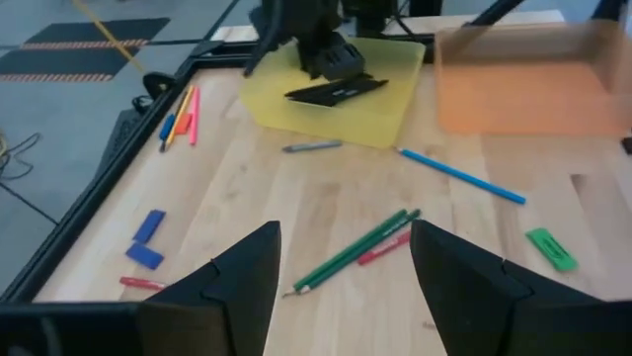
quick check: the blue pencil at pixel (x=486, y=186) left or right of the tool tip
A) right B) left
A
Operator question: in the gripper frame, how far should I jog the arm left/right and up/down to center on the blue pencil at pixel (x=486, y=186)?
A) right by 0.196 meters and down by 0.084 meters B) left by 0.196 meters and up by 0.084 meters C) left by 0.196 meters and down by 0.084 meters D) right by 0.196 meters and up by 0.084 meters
A
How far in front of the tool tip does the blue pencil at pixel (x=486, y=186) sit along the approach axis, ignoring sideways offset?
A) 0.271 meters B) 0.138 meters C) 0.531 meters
A
